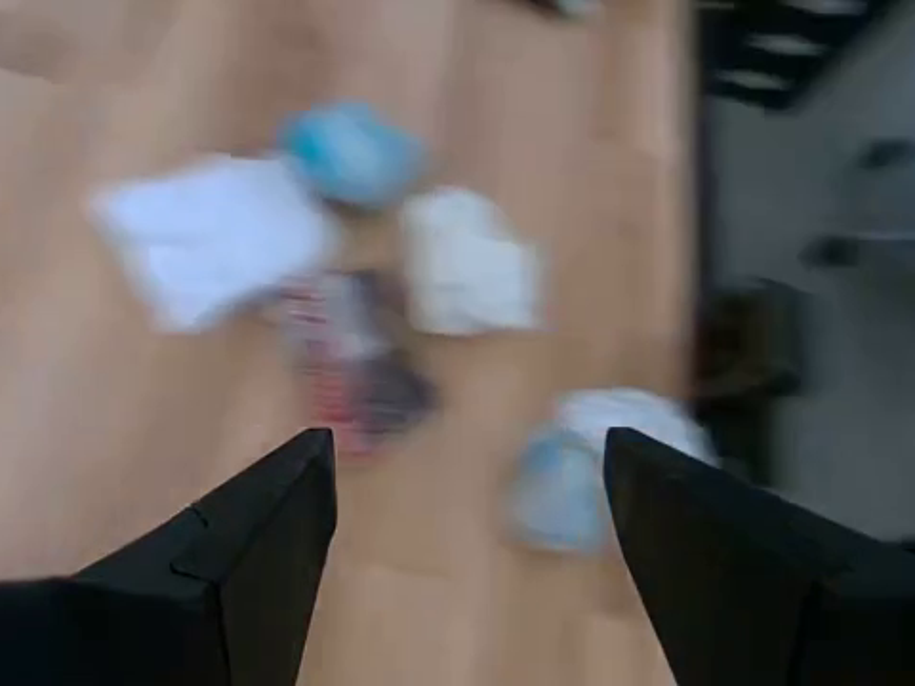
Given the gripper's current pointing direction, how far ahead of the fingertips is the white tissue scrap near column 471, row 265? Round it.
Approx. 17 centimetres.

